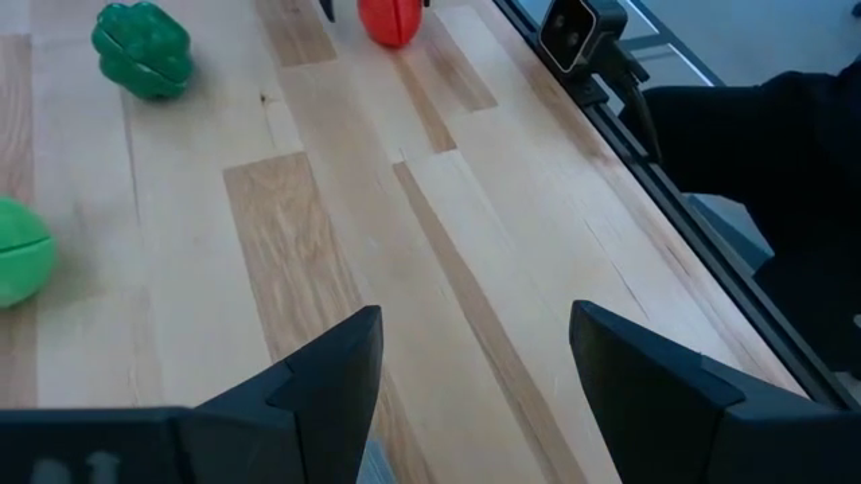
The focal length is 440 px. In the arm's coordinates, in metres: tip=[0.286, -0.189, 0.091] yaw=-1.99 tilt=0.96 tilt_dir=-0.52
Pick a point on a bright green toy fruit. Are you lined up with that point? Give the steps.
Bright green toy fruit: pixel (28, 254)
Spot straight below the gripper: (427, 417)
Offset right in the image: about -0.168 m
Offset up in the image: about 0.051 m
Image right, in the arm's axes = (cos(yaw), sin(yaw)) = (cos(-1.99), sin(-1.99)) = (-0.407, -0.913)
Image up, in the arm's axes = (-sin(yaw), cos(yaw)) = (0.913, -0.407)
Move = offset right * image right + offset up * image up = -0.168 * (-0.407, -0.913) + 0.051 * (0.913, -0.407) = (0.115, 0.133) m
New position = tip + move = (0.286, -0.189) + (0.115, 0.133) = (0.401, -0.056) m
Length of the move = sqrt(0.115^2 + 0.133^2) = 0.176 m
Lined up (within 0.02 m)? 0.176 >= 0.02, so no
